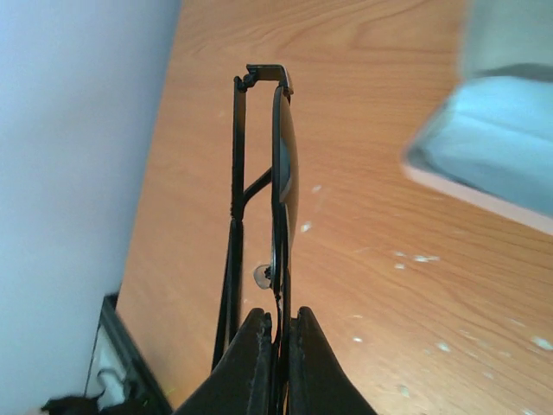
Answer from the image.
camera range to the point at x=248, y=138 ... 407 mm
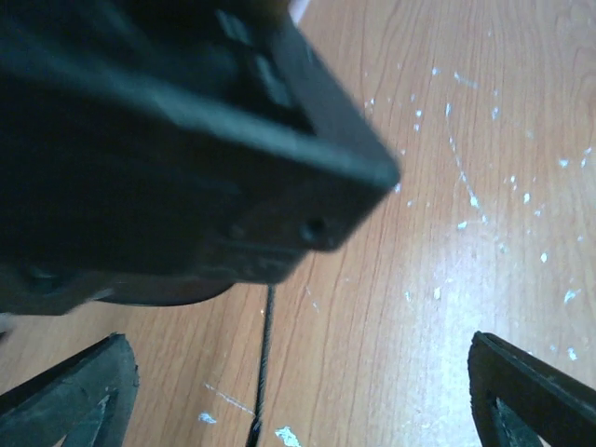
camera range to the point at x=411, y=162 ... 237 mm
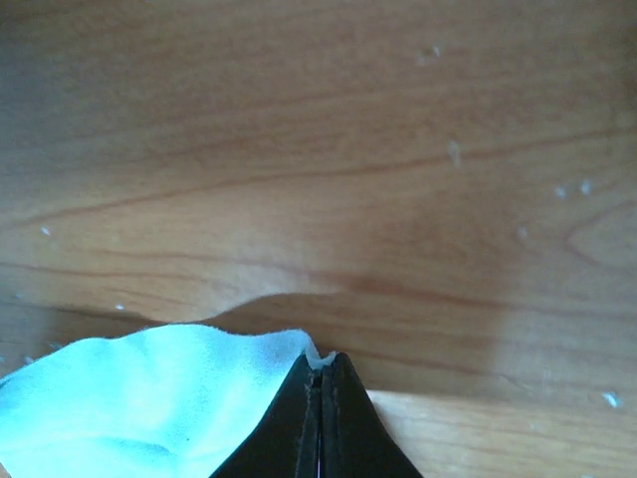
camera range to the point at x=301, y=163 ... 85 mm
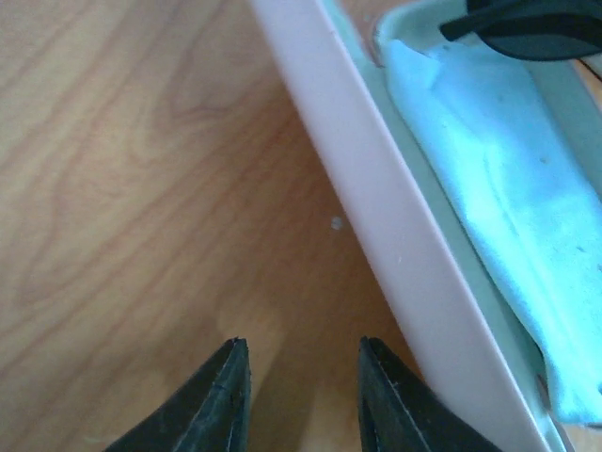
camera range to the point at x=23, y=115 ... 100 mm
